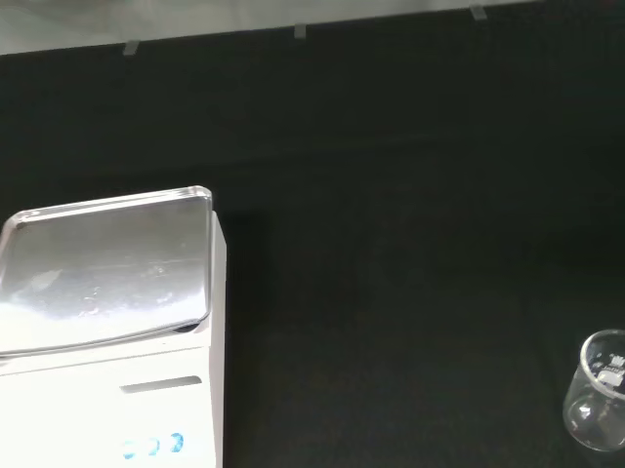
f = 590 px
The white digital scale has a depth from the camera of 46.3 cm.
